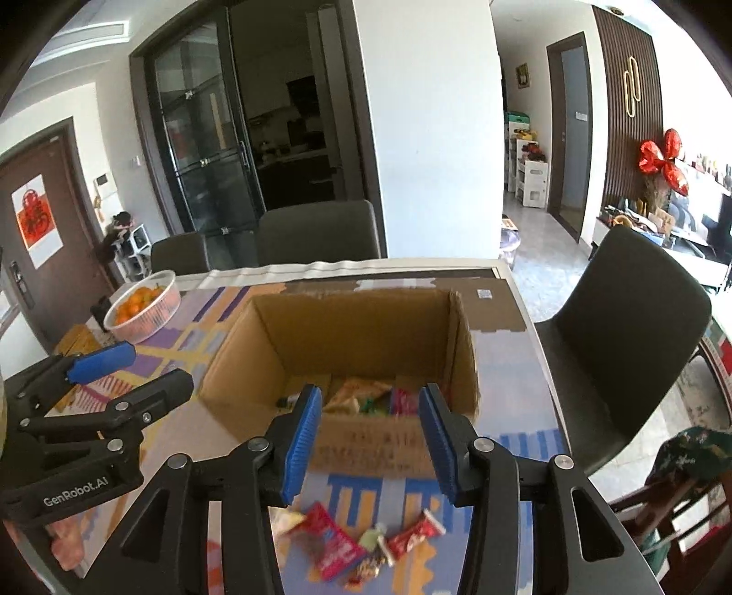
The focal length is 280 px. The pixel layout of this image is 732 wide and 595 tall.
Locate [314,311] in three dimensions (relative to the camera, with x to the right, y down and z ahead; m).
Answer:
(-0.063, -0.004, 0.314)

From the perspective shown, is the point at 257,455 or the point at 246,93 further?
the point at 246,93

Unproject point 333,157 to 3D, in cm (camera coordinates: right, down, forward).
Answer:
(-21.1, -91.6, 144.6)

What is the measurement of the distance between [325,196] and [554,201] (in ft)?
9.36

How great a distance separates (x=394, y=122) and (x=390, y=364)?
1151 millimetres

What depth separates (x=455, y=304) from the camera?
0.886ft

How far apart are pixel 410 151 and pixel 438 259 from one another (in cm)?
78.5

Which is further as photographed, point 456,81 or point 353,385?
point 456,81

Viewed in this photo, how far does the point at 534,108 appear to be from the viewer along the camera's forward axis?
2414mm

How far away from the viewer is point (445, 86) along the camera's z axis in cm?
89.0

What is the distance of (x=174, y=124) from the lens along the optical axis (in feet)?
3.96

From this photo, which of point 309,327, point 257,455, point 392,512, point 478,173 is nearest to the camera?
point 257,455

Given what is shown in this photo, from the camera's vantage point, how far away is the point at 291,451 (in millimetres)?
75

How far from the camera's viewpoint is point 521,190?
2946mm

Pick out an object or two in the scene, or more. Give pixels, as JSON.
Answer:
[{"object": "box floor", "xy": [311, 383]}]

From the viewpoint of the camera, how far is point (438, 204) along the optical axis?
1.26m

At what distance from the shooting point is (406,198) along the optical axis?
1.27 metres

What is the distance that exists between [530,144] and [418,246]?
276.7 cm
